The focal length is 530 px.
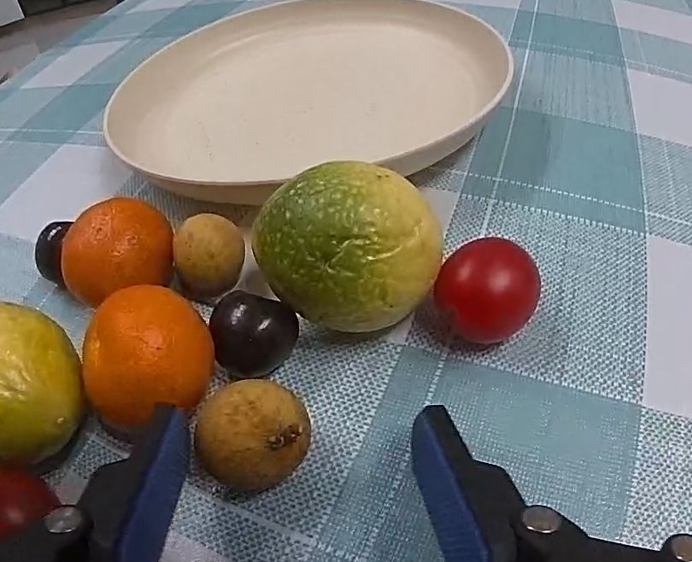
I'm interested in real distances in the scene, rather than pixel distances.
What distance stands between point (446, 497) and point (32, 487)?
10.5 centimetres

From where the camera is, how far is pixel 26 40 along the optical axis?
94.23 inches

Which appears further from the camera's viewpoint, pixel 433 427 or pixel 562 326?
pixel 562 326

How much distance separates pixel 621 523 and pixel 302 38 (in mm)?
321

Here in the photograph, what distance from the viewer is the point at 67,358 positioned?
0.446ft

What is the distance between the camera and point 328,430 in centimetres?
14.6

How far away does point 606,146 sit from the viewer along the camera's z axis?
22.3 centimetres

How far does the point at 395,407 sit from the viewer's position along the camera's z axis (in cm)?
14.9

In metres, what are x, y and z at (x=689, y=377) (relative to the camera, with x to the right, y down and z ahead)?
(0.112, 0.030, 0.140)

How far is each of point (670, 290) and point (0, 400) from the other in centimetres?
21.7

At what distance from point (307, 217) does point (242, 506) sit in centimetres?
8.1

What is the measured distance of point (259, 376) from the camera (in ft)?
0.504

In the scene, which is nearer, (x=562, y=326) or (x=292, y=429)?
(x=292, y=429)

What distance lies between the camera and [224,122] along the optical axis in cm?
26.1

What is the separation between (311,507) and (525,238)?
12.2cm

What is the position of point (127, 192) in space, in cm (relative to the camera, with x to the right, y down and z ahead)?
(-10.6, -4.4, 23.8)

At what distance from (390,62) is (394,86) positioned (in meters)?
0.029

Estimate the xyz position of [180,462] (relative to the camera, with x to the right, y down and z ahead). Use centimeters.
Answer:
(-3.6, 4.0, 10.6)

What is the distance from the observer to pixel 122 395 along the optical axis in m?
0.128

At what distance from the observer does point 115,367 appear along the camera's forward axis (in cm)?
12.7

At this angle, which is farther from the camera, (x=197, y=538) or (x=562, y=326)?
(x=562, y=326)
